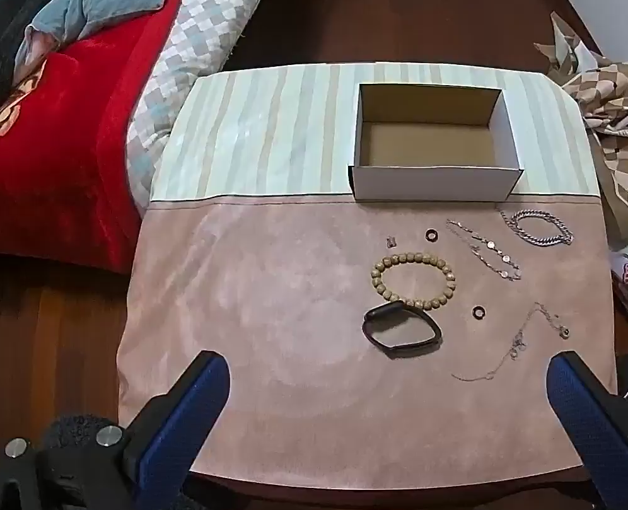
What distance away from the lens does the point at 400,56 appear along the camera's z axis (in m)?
1.102

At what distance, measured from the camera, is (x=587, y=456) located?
0.069 metres

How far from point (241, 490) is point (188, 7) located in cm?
78.3

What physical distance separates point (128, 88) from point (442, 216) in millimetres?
490

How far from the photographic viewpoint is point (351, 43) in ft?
3.783

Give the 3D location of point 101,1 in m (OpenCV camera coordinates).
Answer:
(-0.465, -0.495, 0.575)

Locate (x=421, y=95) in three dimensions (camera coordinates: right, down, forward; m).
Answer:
(0.122, -0.189, 0.417)

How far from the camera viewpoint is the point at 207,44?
594mm

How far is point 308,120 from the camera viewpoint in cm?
49.0

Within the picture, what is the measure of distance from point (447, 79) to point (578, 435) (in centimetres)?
52.2

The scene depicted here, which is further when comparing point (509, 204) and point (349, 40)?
point (349, 40)

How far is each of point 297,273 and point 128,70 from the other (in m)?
0.434

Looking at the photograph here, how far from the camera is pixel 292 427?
36.1 cm

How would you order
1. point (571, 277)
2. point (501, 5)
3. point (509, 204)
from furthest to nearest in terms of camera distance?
point (501, 5)
point (509, 204)
point (571, 277)

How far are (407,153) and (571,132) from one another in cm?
23.9

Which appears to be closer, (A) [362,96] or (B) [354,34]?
(A) [362,96]

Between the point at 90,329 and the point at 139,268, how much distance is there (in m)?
0.630

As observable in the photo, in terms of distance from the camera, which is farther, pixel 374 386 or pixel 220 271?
pixel 220 271

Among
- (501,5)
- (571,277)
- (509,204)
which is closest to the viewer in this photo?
(571,277)

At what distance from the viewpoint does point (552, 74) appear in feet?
2.534

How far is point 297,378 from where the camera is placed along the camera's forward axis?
0.378 metres

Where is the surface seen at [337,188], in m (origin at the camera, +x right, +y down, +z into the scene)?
(0.026, -0.077, 0.447)

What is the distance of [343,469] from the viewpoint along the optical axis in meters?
0.338
